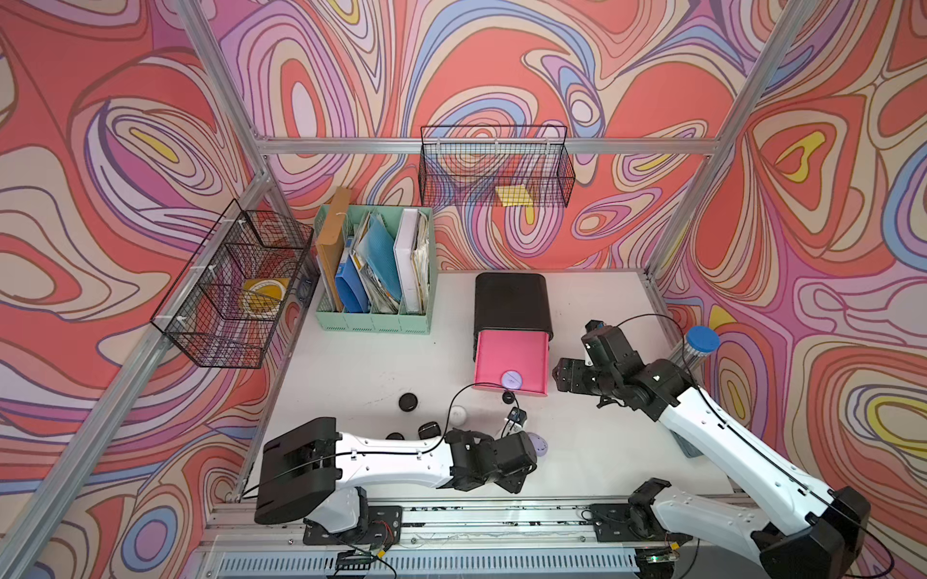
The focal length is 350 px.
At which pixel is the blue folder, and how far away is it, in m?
(352, 293), 0.951 m
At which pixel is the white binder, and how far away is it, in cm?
(409, 296), 104.7 cm
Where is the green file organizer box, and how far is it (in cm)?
(387, 285), 99.9 cm
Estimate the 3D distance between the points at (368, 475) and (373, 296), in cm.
65.7
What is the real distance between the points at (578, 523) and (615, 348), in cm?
44.4
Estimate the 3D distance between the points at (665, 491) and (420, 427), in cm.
52.3
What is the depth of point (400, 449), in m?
0.50
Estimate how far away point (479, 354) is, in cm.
86.1
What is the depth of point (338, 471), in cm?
42.7
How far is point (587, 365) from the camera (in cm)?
69.3
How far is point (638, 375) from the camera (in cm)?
53.7
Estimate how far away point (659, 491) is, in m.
0.66
